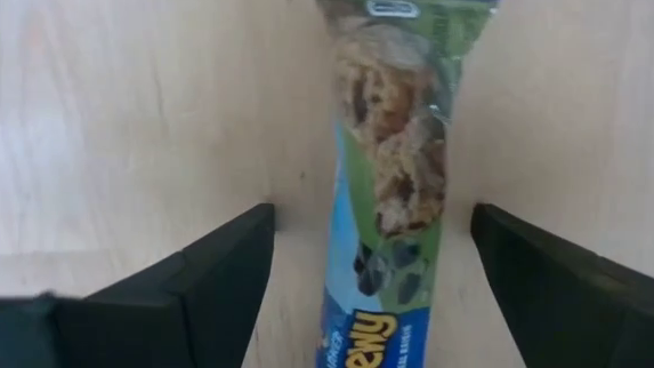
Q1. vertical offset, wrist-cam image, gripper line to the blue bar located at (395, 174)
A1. 25 millimetres up

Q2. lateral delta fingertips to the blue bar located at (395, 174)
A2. 1 millimetre to the right

